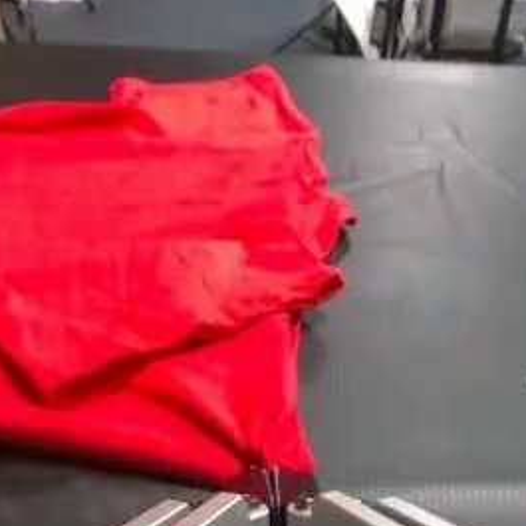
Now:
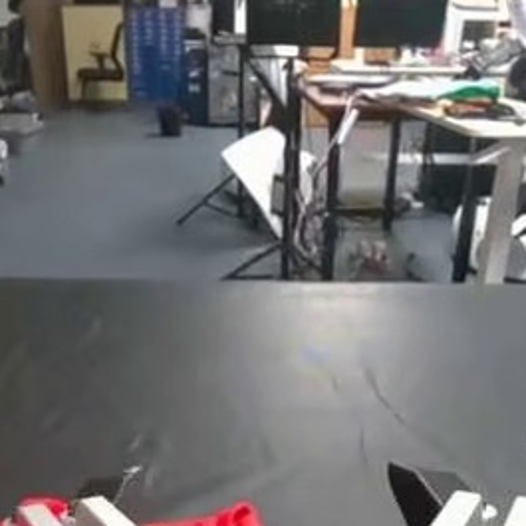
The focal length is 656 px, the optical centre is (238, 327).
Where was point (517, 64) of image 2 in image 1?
out of view
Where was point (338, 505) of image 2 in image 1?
[413, 209]
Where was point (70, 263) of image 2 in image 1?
hidden
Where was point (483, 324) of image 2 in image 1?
out of view
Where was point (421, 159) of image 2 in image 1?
out of view
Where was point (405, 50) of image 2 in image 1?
out of view
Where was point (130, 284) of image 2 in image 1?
[234, 54]
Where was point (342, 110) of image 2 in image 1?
out of view
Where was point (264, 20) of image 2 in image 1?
out of view
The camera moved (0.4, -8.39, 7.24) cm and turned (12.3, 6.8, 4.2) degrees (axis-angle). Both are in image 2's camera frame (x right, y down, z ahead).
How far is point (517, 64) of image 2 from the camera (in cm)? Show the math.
In image 1: out of view, so can't triangulate
Depth by eye ~ 256.1 cm
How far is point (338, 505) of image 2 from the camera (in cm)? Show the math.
In image 1: (413, 209)
Lens distortion: small
With the camera's turn undone = (413, 209) rotated by (-12.3, -6.8, -4.2) degrees = (326, 343)
Parallax in y = 343 - 505 = -162 px
Pixels from centre = 343 - 327 = 16 px
Depth = (focal length * move down - pixels from centre * move ahead) / parallax = (656 * (-8.39) - 16 * 7.24) / (-162) = (-5503.84 - 115.84) / (-162) = -5619.68 / (-162) = 34.7 cm
